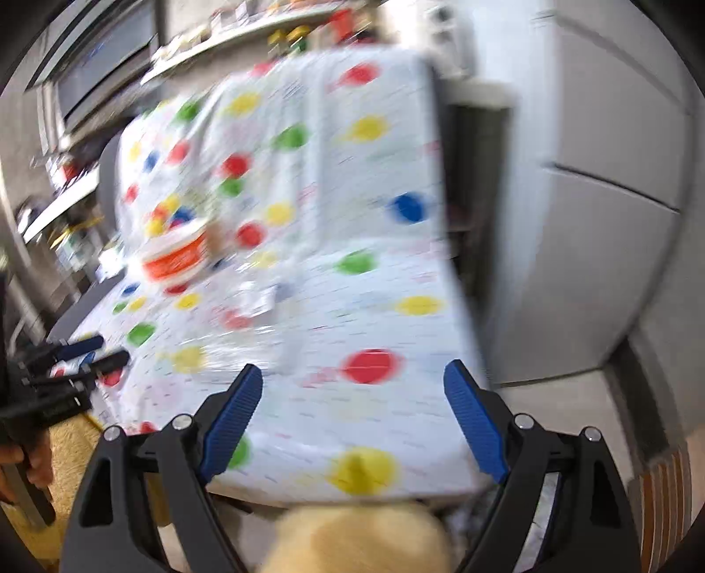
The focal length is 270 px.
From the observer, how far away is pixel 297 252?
0.422m

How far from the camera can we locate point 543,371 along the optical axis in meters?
0.624

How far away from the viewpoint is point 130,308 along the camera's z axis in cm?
36.7

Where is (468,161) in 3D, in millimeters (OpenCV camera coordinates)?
(244, -285, 482)

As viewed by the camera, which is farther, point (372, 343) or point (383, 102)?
point (383, 102)

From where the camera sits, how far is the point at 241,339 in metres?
0.293

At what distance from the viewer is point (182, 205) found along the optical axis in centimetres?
42.0

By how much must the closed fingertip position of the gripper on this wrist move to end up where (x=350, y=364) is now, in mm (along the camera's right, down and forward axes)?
(-2, 27, 125)

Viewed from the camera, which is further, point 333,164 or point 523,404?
point 523,404

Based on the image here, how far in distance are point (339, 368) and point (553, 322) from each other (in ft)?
1.746

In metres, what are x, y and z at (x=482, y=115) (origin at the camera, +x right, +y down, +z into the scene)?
(0.247, -0.345, 0.385)

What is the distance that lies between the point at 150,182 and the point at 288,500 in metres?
0.588

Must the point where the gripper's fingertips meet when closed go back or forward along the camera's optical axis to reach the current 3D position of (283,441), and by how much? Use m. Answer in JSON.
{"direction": "forward", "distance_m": 0.067}

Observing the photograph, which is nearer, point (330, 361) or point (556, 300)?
point (330, 361)

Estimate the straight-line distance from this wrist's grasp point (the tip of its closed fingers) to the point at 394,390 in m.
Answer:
0.110

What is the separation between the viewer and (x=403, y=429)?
194 millimetres

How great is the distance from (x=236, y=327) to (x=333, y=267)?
6.43 inches

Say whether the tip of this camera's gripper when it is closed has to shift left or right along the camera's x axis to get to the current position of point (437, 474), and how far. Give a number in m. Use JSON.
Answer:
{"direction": "right", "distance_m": 0.064}

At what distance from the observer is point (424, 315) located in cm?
28.9

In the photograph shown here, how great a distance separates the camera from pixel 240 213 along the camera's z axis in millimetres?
423

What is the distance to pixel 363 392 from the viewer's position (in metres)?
0.227

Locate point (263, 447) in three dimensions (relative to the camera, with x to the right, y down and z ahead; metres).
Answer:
(-0.073, 0.124, 0.192)

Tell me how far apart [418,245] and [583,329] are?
0.531 metres

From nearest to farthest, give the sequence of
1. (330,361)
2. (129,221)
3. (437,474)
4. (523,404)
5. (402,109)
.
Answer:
(437,474) < (330,361) < (402,109) < (129,221) < (523,404)

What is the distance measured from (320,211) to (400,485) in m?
0.367

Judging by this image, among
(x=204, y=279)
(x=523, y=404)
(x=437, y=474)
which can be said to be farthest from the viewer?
(x=523, y=404)

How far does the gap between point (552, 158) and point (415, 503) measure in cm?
47.1
